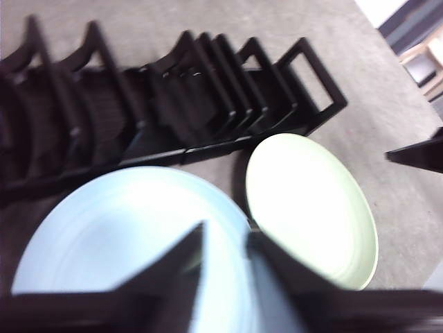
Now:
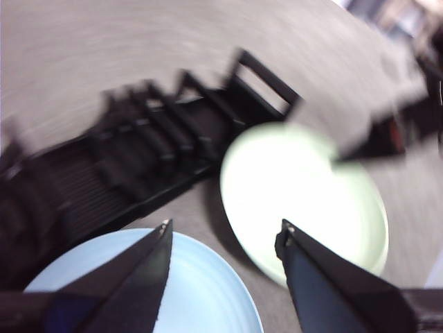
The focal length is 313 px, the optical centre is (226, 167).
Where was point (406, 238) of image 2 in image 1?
[397, 258]
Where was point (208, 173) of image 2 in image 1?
[247, 144]
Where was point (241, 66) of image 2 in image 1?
[298, 54]
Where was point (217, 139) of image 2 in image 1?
[267, 114]
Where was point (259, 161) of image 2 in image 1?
[292, 149]
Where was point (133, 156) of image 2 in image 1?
[186, 104]
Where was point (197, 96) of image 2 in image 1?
[258, 67]
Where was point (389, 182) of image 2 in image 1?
[391, 205]
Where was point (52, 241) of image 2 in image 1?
[106, 157]
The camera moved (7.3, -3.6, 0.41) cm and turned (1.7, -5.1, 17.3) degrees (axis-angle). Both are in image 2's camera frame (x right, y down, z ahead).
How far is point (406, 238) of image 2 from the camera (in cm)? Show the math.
Same point in image 1: (397, 258)
Lens distortion: small
With the camera's turn undone = (397, 258) rotated by (-1.7, 5.1, -17.3) degrees = (459, 211)
Disparity in x = 459 − 406 = 53 px
Pixels from centre = 459 − 226 = 233 px
Depth = (focal length × move right − pixels from centre × move ahead) ÷ disparity = (313 × 7.3 − 233 × 0.41) ÷ 53 = (2284.9 − 95.53) ÷ 53 = 2189.37 ÷ 53 = 41.3 cm
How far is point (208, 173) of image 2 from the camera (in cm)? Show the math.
Same point in image 1: (247, 144)
Lens distortion: small
With the camera's turn undone = (247, 144) rotated by (-1.7, 5.1, -17.3) degrees = (268, 144)
Disparity in x = 268 − 208 = 60 px
Pixels from centre = 268 − 226 = 42 px
Depth = (focal length × move right − pixels from centre × move ahead) ÷ disparity = (313 × 7.3 − 42 × 0.41) ÷ 60 = (2284.9 − 17.22) ÷ 60 = 2267.68 ÷ 60 = 37.8 cm
